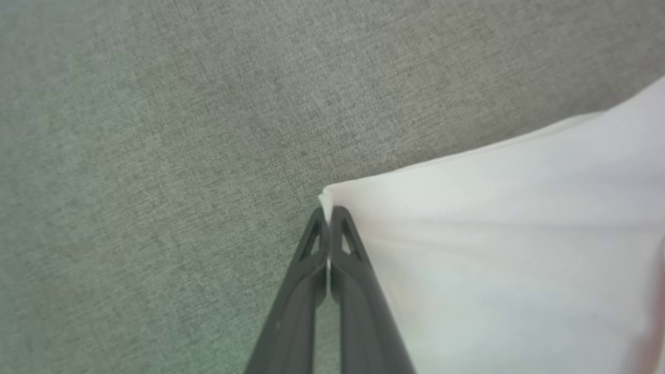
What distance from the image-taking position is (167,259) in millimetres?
104

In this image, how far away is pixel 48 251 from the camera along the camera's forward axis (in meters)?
0.10

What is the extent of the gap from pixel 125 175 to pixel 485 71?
14.2cm

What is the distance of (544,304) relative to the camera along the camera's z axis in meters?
0.12

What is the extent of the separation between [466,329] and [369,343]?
0.07 metres

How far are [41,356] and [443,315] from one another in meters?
0.15

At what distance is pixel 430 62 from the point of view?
117mm

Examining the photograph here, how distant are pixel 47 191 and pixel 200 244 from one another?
63 millimetres

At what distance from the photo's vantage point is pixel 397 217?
0.11 meters

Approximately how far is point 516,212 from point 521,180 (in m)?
0.01

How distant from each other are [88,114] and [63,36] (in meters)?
0.04

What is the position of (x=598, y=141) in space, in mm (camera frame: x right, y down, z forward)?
(110, -19, 122)

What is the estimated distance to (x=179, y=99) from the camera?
0.11 meters

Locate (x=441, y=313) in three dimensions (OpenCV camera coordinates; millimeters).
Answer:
(43, 50, 113)

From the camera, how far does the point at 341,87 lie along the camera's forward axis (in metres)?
0.12

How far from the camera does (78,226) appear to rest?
0.10 m

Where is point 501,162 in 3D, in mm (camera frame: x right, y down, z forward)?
(66, -10, 117)

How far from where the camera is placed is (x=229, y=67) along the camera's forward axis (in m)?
0.12
